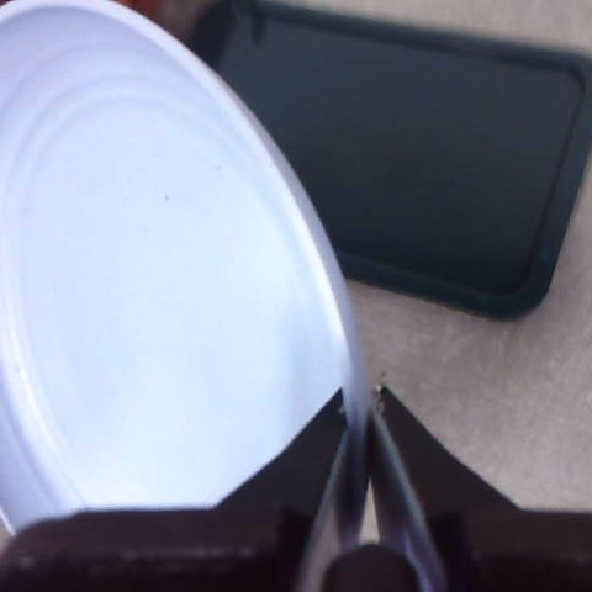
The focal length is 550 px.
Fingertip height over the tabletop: 175 millimeters
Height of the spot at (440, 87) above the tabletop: 0 millimeters
